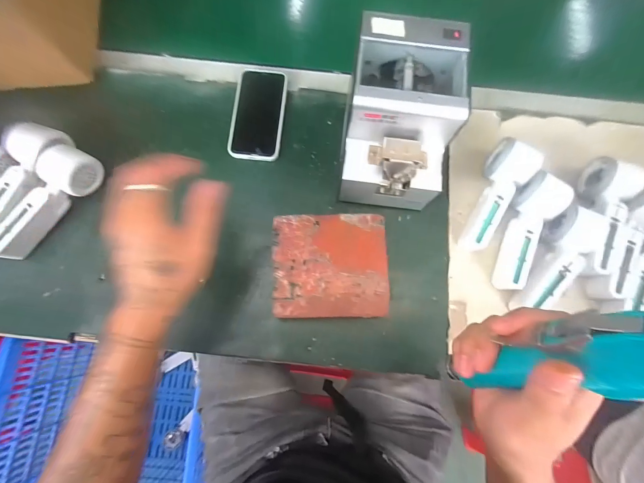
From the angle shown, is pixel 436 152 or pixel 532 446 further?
pixel 436 152

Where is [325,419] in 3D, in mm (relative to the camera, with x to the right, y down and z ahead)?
(6, 297, 515)

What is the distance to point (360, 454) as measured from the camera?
1.494ft

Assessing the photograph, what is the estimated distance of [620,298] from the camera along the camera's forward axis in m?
0.384

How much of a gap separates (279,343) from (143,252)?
0.700ft

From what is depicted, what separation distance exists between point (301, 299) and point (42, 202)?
356 millimetres

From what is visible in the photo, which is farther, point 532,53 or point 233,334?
point 532,53

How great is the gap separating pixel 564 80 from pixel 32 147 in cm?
98.2

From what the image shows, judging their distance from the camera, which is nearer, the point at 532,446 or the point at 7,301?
the point at 532,446

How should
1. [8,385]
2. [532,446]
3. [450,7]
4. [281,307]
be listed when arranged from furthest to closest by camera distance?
[8,385] > [450,7] > [281,307] > [532,446]

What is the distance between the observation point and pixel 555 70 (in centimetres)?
66.4

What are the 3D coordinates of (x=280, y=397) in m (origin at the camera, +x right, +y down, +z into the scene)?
(-0.074, 0.275, 0.544)

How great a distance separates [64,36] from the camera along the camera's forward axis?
446 mm

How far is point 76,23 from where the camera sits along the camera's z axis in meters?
0.458

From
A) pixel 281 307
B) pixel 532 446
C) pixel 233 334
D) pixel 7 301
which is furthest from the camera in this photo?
pixel 7 301

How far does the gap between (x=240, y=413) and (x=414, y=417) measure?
11.97 inches

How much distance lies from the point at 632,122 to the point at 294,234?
22.59 inches

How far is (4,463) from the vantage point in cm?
70.3

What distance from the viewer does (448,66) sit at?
370 millimetres

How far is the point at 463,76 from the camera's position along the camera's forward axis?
0.338 meters

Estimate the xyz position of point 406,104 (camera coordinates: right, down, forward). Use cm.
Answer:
(8.9, -14.4, 32.4)

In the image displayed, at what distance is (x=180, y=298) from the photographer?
302mm

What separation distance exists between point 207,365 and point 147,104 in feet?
1.451
